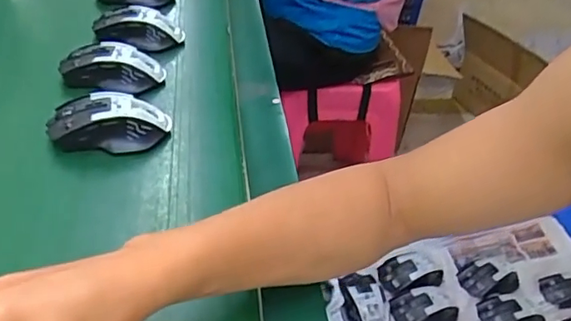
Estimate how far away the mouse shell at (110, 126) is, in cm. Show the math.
Opposite edges: (47, 121), (172, 129)
Physical size ≈ 12.6 cm
Apparent size = √((172 − 47)² + (129 − 121)²) = 125 px
Focal length ≈ 550 px
Depth = focal length × physical size ÷ apparent size = 550 × 12.6 ÷ 125 = 55.4 cm
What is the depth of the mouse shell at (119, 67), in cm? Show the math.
Opposite edges: (60, 60), (166, 72)
Physical size ≈ 12.4 cm
Apparent size = √((166 − 60)² + (72 − 60)²) = 107 px
Depth = focal length × physical size ÷ apparent size = 550 × 12.4 ÷ 107 = 63.7 cm
